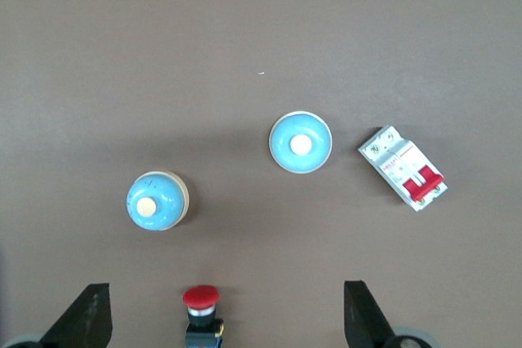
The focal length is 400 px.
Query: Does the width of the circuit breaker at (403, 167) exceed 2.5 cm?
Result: Yep
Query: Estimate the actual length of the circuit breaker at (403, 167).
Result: 7.9 cm
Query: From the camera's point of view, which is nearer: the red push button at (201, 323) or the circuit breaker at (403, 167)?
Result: The circuit breaker
